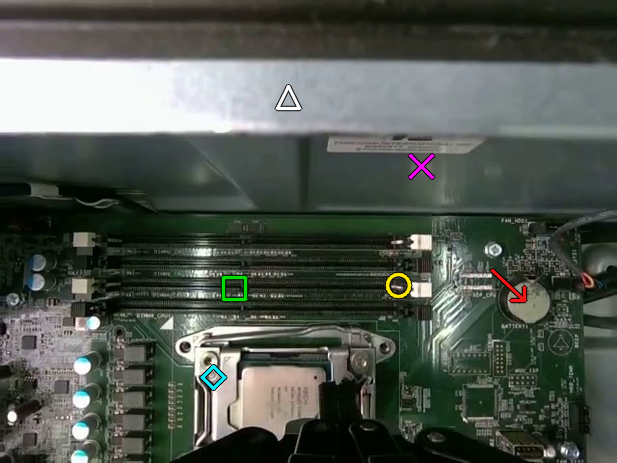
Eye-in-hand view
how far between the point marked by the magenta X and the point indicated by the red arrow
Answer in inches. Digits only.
4.7
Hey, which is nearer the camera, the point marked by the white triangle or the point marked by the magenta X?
point marked by the white triangle
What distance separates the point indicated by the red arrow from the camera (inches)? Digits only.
6.9
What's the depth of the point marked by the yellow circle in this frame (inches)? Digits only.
6.9
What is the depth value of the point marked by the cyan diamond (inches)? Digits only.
6.9
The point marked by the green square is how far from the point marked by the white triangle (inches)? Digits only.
6.0
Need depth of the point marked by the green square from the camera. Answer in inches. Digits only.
7.1
